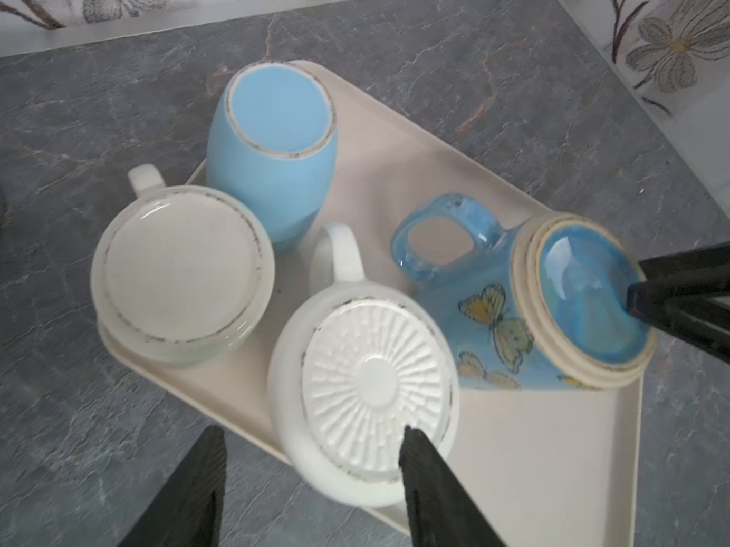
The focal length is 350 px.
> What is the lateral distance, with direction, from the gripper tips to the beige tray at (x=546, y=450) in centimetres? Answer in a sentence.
The lateral offset of the beige tray at (x=546, y=450) from the gripper fingertips is 16.9 cm to the right.
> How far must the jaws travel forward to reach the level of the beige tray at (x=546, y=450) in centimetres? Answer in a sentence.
Along the gripper's pointing direction, the beige tray at (x=546, y=450) lies ahead of the fingertips by 10.3 cm.
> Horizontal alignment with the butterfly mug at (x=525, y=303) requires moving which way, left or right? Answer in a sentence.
Aligning the TCP with the butterfly mug at (x=525, y=303) requires a shift to the right.
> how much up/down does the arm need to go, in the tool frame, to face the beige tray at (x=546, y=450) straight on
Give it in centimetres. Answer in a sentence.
The up/down move of the end effector in its own frame that lines it up with the beige tray at (x=546, y=450) is 15.5 cm down.
